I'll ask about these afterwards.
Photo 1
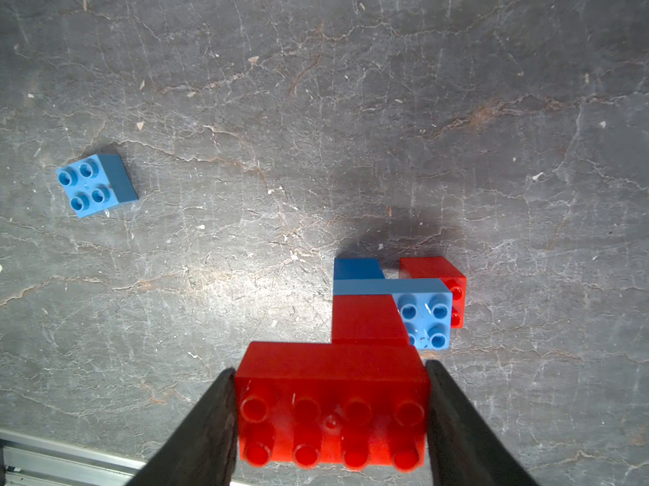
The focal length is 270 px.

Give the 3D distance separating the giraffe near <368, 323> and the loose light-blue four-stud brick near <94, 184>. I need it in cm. 19.4
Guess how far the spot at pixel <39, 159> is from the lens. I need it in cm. 19.7
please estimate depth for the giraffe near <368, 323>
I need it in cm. 11.8
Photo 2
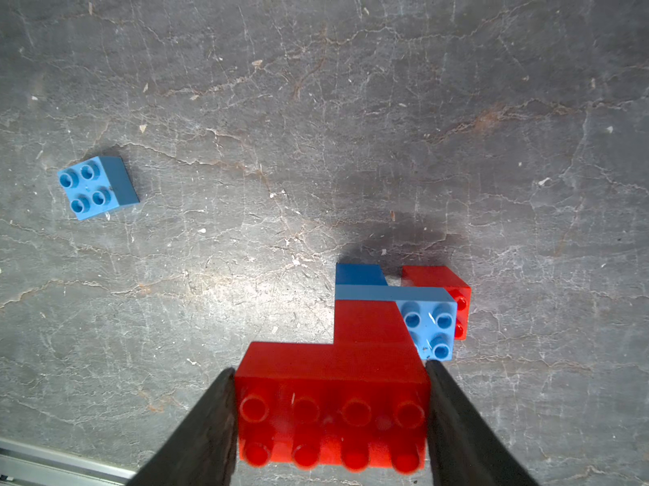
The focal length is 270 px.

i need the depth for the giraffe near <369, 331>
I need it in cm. 11.1
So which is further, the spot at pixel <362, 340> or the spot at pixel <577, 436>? spot at pixel <577, 436>
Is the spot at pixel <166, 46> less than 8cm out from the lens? nope
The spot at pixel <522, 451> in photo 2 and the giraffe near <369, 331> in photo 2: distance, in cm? 22.6
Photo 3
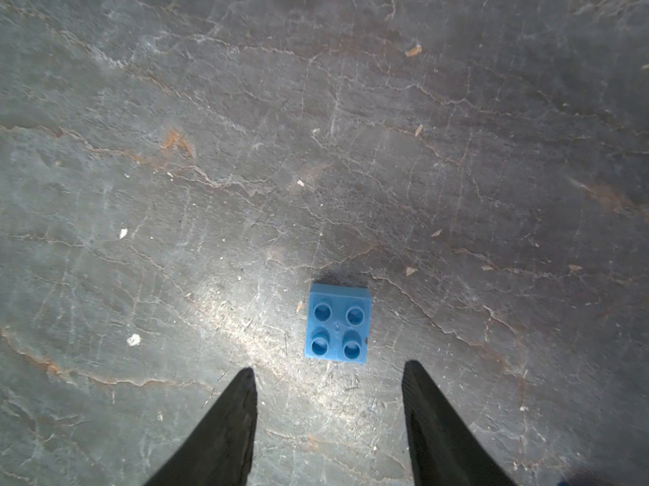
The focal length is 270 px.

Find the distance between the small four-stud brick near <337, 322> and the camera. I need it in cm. 13.7
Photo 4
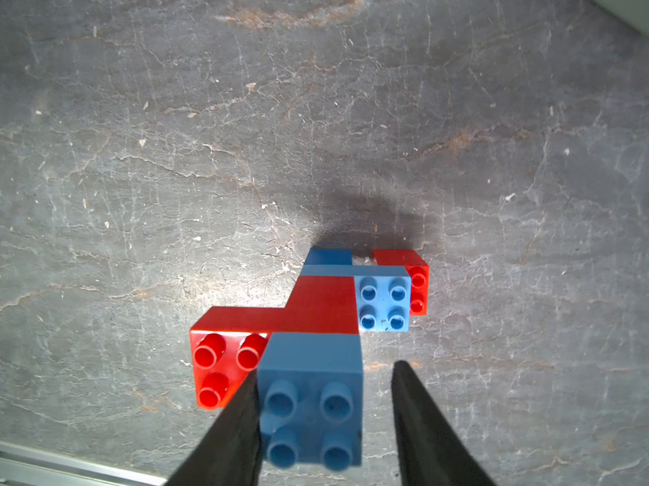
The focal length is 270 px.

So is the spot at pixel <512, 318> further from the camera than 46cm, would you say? nope
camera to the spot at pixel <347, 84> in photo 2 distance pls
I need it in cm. 17.4
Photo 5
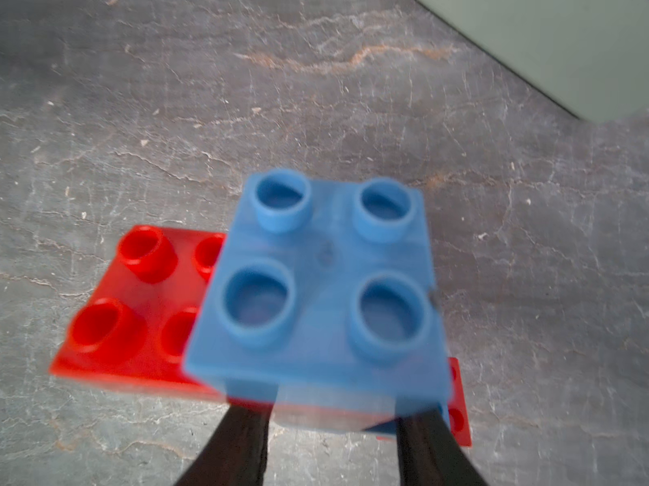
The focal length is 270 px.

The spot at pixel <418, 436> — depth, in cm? 6.0
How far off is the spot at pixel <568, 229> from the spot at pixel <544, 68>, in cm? 11.8
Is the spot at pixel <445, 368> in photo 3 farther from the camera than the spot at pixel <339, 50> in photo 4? nope
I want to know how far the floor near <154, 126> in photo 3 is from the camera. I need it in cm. 15.4
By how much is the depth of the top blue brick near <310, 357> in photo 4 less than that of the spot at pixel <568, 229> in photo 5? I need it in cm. 13.7
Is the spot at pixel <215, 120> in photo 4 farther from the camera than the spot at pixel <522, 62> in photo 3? yep
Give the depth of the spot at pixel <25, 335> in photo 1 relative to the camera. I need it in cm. 23.4
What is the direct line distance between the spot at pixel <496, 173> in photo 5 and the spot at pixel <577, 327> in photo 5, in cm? 13.2
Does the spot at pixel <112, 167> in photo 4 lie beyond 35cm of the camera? nope
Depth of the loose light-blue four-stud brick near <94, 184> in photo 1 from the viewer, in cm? 18.0
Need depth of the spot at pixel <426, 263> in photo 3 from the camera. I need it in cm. 15.2
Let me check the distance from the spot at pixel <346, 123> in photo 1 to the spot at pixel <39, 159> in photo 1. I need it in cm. 22.3
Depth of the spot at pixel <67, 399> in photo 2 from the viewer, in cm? 24.1
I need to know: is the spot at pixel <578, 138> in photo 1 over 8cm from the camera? yep
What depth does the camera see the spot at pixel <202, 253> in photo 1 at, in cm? 20.8
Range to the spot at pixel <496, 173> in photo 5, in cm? 21.9
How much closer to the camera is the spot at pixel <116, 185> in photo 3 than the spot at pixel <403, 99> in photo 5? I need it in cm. 6.1
